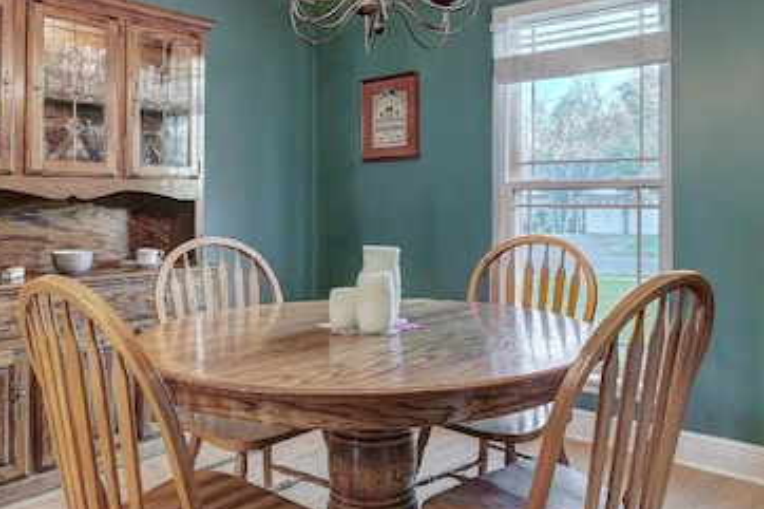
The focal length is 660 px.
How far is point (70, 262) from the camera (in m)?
2.787
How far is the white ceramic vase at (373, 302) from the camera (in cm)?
172.9
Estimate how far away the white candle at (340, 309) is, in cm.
177.0
